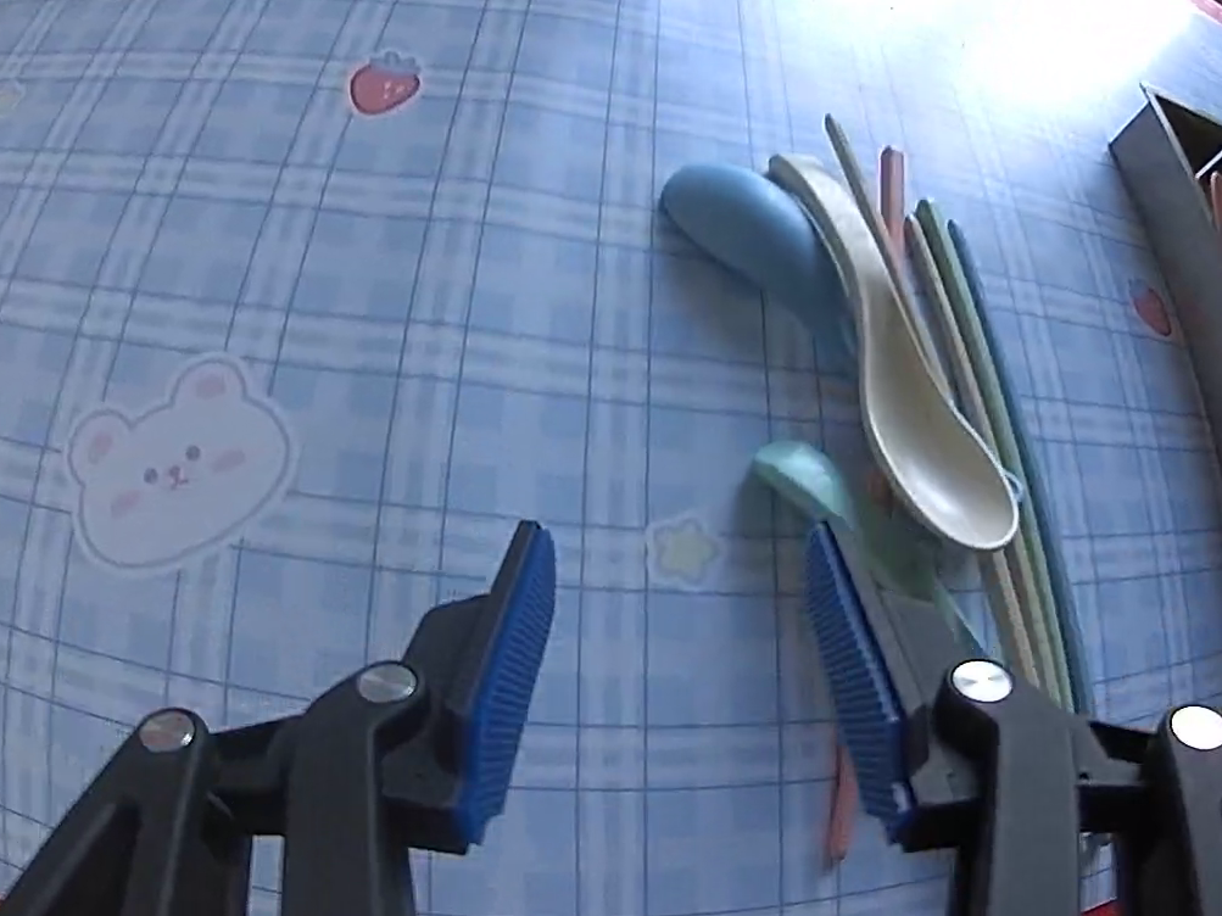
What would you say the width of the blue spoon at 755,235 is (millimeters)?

28 mm.

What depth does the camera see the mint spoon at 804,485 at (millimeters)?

191 mm.

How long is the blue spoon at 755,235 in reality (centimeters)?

6.7 cm.

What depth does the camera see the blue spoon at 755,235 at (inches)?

8.7 in.

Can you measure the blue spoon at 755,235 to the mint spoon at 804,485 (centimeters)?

7.6 cm.

